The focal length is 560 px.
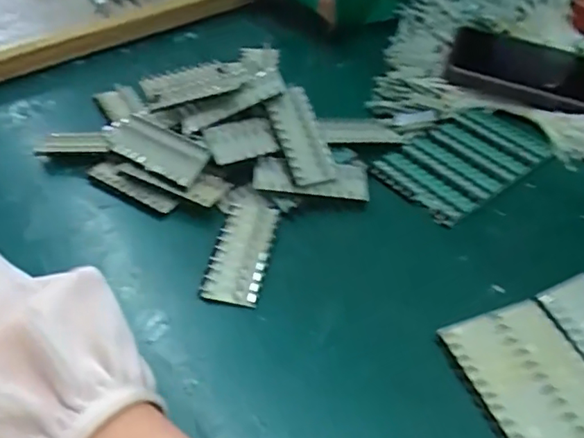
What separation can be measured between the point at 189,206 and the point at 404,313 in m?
0.168

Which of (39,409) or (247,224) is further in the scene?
(247,224)

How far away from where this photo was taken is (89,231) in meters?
0.391

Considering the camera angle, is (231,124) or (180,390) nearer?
(180,390)

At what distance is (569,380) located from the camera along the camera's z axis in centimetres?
29.8

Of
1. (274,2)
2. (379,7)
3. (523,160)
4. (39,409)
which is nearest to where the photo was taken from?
(39,409)

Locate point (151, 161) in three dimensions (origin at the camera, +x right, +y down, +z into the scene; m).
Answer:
(-0.103, -0.042, 0.407)

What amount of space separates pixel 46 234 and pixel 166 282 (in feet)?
0.349

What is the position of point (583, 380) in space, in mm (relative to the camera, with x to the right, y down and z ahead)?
(156, 87, 298)

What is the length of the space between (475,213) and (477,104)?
136mm

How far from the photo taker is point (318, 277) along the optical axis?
0.352 meters

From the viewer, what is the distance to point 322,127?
1.380 feet

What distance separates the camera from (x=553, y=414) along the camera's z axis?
284mm

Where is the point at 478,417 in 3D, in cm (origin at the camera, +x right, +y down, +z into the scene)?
(9.7, 10.3, 28.8)

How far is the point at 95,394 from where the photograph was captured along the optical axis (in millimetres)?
239

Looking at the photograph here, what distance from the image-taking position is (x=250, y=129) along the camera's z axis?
410 millimetres

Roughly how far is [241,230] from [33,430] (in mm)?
186

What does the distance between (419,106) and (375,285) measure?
0.190 metres

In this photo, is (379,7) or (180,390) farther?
(379,7)

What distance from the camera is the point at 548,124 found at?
46.0 centimetres

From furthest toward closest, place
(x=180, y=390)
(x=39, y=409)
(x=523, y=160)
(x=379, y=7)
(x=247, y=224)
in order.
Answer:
(x=379, y=7), (x=523, y=160), (x=247, y=224), (x=180, y=390), (x=39, y=409)

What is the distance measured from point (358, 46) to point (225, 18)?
0.568 feet

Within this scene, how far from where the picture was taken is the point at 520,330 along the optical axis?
32.0cm
